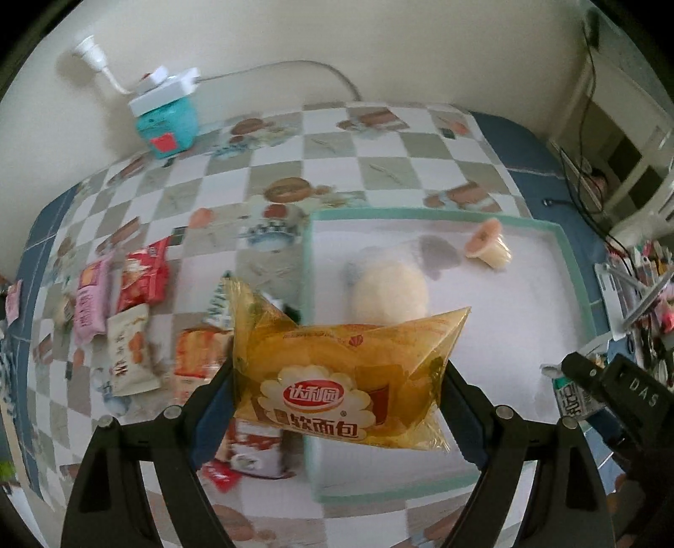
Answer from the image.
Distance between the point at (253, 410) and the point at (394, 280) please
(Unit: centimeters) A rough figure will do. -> 13
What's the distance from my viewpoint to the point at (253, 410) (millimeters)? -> 94
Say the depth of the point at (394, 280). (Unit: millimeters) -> 178
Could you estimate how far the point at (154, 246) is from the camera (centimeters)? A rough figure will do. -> 21
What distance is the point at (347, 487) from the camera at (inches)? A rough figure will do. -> 6
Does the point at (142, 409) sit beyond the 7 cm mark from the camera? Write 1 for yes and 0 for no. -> 1
